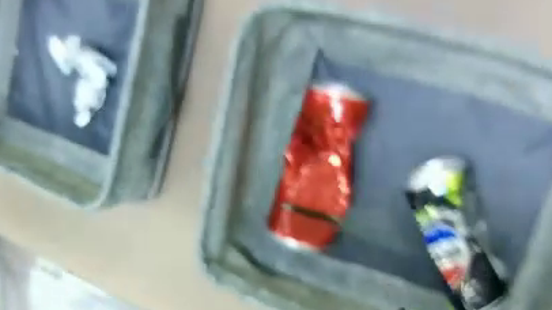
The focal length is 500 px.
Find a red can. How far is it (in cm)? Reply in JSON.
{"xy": [316, 186], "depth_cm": 36.5}
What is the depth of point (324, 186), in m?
0.363
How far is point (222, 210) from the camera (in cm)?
39.0
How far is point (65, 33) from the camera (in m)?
0.509
